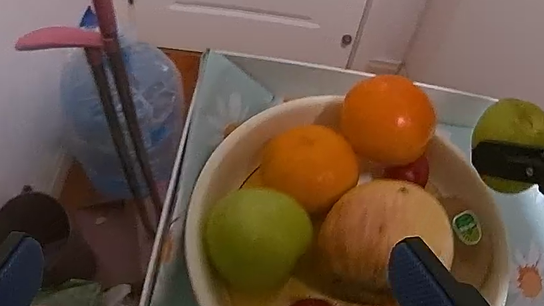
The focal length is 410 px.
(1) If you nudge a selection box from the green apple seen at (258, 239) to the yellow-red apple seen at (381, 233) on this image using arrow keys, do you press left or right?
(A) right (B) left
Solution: A
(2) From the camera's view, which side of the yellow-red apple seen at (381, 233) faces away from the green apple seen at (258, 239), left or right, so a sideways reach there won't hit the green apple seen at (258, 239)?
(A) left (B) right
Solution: B
